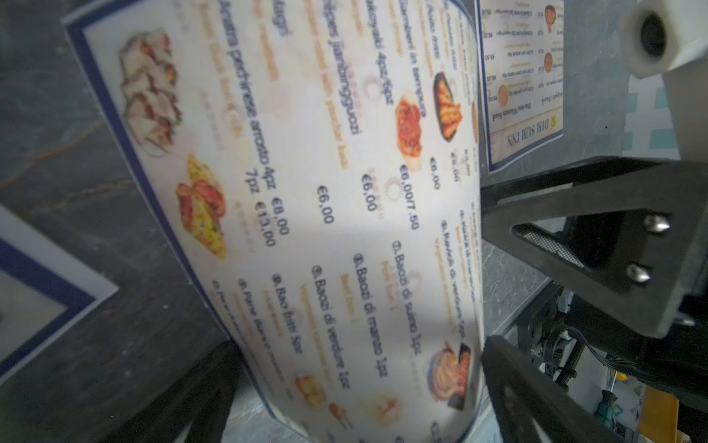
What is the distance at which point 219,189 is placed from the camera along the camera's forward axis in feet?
0.213

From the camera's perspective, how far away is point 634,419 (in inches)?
21.85

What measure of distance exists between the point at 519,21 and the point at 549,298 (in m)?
0.247

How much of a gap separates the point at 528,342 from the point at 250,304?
0.922 feet

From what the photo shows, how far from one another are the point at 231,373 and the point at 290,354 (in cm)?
3.0

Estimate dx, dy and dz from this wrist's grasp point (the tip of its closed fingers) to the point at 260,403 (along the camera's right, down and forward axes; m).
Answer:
(-0.041, 0.024, 0.010)

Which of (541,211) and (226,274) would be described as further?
(541,211)

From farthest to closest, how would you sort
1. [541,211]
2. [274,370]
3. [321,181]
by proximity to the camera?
1. [541,211]
2. [274,370]
3. [321,181]

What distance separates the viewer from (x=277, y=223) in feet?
0.218

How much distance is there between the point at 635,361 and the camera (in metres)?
0.230

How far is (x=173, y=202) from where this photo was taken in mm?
70

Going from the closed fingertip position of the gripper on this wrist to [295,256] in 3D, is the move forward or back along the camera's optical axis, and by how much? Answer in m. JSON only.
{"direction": "back", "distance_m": 0.026}

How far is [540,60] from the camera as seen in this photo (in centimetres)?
20.8

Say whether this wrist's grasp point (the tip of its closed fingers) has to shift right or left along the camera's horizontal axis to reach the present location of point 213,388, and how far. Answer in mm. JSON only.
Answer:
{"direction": "left", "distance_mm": 47}

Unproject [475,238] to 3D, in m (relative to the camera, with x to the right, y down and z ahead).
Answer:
(0.042, 0.008, 0.088)

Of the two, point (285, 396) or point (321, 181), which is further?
point (285, 396)

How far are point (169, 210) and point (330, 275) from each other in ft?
0.165

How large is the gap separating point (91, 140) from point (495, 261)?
0.240 m

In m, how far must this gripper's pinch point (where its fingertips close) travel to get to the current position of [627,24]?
0.205

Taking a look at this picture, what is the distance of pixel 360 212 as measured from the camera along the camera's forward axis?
0.222ft

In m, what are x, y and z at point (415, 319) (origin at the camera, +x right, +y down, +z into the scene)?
(0.019, 0.031, 0.079)

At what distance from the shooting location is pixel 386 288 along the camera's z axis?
74 mm

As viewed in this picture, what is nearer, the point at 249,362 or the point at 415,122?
the point at 415,122

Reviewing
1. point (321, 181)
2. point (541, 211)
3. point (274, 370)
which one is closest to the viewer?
point (321, 181)

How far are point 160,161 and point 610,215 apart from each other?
0.594 ft

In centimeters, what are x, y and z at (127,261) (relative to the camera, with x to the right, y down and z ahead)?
(-7.0, 1.3, 7.5)

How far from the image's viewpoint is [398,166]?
0.222 ft
